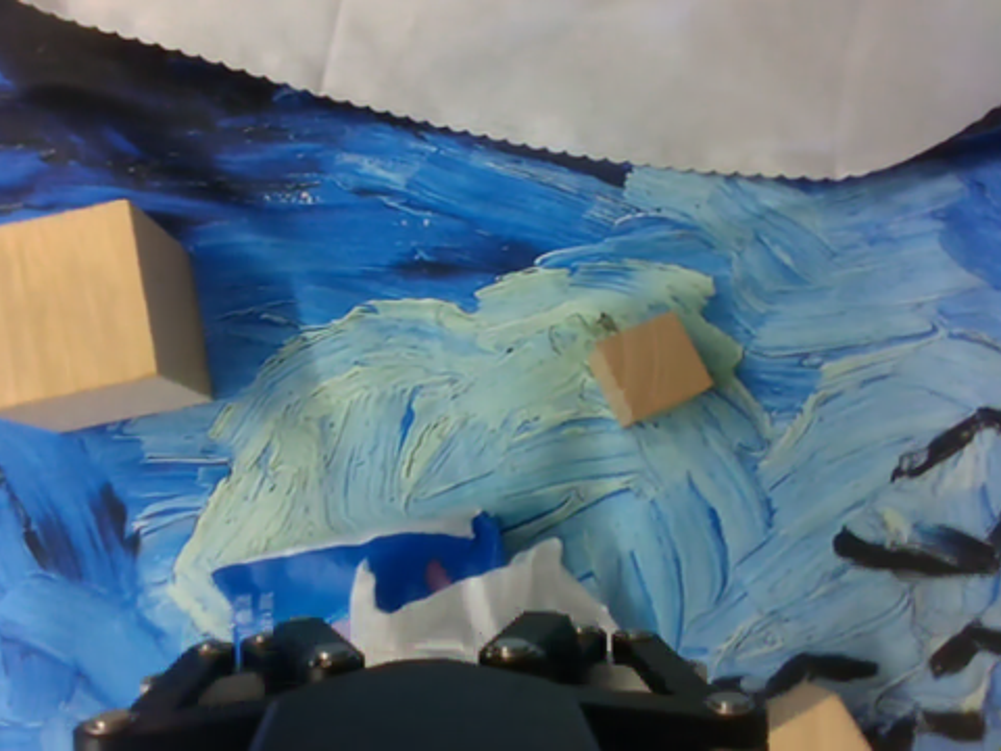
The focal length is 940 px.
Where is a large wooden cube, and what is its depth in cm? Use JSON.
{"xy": [78, 313], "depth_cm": 29.6}
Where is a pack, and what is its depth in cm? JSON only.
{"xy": [295, 591], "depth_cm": 29.8}
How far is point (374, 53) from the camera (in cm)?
35.4
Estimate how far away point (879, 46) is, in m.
0.353
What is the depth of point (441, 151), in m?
0.360
